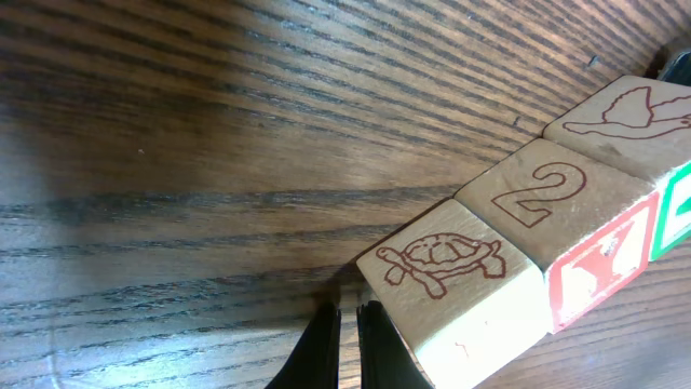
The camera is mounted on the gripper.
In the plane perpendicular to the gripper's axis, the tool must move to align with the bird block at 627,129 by 7 cm to the right and 5 cm up.
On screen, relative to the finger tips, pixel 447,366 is lower.
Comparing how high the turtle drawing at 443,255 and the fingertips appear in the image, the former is higher.
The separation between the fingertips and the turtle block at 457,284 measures 3 cm.
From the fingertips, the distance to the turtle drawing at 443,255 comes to 3 cm.
